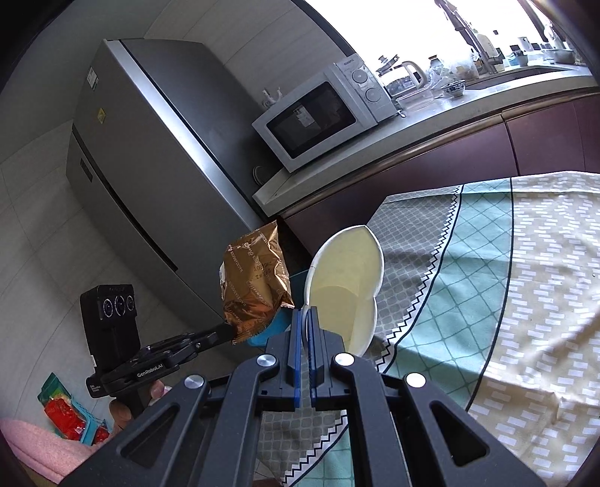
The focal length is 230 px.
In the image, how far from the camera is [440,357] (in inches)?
5.81

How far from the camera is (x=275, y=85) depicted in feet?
2.865

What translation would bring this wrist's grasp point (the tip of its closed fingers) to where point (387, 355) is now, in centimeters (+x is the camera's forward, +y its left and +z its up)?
(5.9, -7.7, -5.1)

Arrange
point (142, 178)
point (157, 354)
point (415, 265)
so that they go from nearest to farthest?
point (157, 354) → point (415, 265) → point (142, 178)

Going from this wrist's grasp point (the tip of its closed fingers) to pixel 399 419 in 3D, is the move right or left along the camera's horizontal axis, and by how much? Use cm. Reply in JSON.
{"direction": "right", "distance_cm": 3.2}

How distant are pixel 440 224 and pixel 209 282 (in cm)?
84.5

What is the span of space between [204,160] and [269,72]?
26.98 inches

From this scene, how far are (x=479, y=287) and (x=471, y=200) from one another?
0.154 meters

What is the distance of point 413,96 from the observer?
574 mm

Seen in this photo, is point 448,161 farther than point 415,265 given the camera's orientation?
Yes

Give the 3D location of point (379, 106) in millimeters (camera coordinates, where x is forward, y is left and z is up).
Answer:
(575, -241, 479)

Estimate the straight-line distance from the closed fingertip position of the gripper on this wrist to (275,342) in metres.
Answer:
0.036

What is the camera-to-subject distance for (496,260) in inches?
6.80

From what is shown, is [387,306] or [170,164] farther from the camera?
[170,164]

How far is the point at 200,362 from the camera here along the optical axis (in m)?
1.279

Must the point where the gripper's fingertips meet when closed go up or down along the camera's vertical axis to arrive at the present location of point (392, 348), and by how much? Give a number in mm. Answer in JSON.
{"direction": "down", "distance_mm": 44}

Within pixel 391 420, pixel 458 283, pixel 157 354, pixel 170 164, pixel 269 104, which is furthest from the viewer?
pixel 269 104

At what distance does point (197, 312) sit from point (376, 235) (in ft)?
3.486

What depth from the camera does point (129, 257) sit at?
1.000m

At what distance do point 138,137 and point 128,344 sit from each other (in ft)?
2.214

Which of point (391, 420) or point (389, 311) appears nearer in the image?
point (391, 420)

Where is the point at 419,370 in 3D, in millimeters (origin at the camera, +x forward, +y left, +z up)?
(157, -97, -92)

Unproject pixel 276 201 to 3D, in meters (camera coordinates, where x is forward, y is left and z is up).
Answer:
(0.666, 0.075, 0.170)

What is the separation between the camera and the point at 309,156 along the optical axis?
0.746 metres

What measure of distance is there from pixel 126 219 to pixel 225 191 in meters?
0.586

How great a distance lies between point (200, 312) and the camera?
109.3cm

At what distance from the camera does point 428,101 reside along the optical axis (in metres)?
0.541
